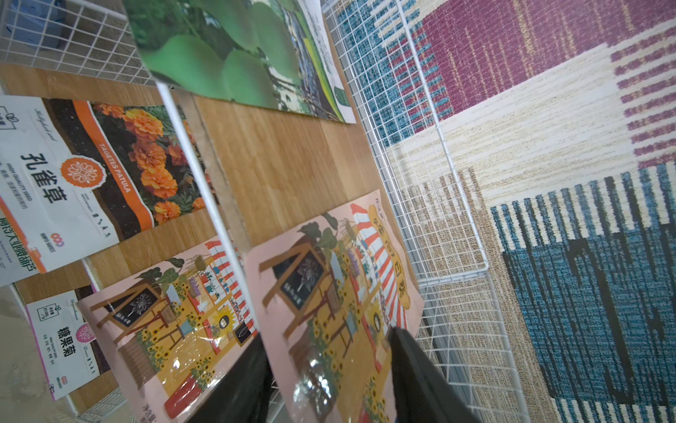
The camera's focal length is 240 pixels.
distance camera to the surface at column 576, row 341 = 364 mm
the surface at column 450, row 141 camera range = 365 mm
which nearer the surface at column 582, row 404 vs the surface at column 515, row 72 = the surface at column 515, row 72
